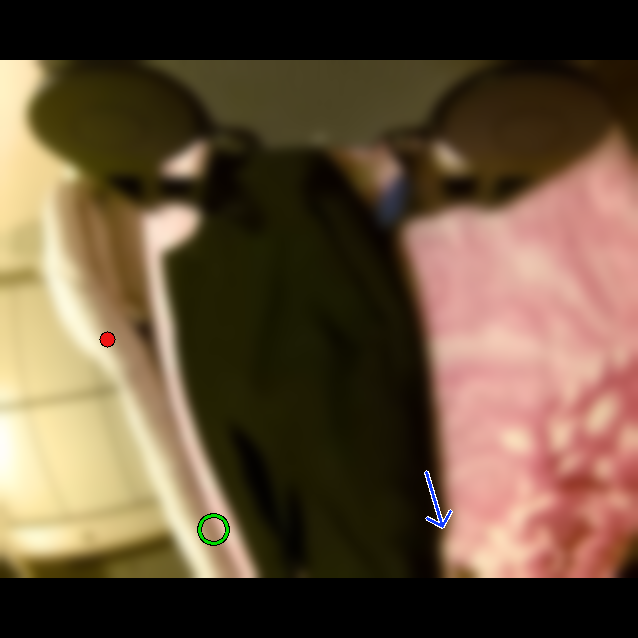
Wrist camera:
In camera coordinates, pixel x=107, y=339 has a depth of 59.6 cm.
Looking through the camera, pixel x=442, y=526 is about 12.1 cm away.
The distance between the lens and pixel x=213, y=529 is 61.9 cm.
